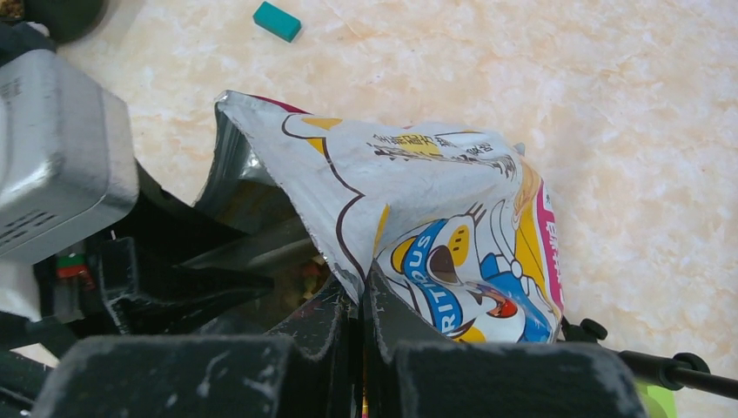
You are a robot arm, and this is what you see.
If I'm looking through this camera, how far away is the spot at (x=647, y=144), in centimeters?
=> 44.2 cm
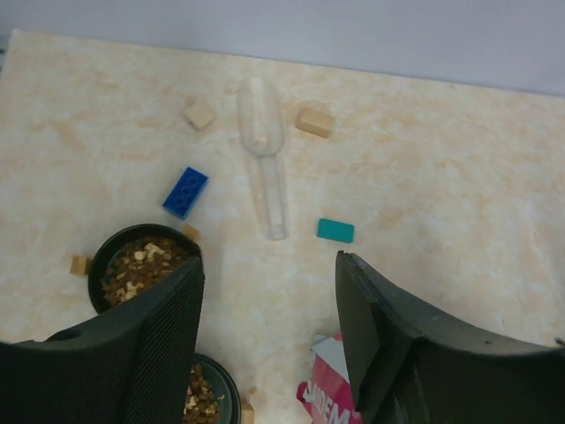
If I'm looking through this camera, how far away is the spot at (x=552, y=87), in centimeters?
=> 68.1 cm
